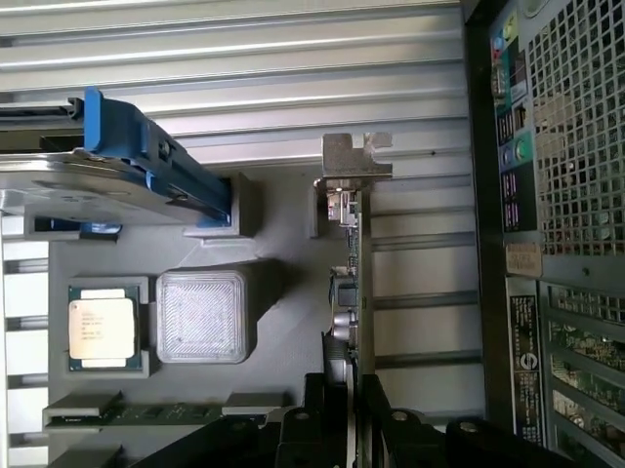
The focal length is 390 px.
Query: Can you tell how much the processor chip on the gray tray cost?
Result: No, the photo doesn't show what the processor chip cost.
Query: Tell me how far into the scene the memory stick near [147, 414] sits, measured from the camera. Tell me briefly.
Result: It's roughly 23.3 cm from the lens.
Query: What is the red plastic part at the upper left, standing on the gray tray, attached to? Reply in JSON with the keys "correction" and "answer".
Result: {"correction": "The plastic part at the upper left is blue, not red.", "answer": "It is attached to a flat, shiny metal object."}
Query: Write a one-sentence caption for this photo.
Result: A black gripper reaches toward an upright computer card on a gray tray of parts, beside a computer case with a mesh panel.
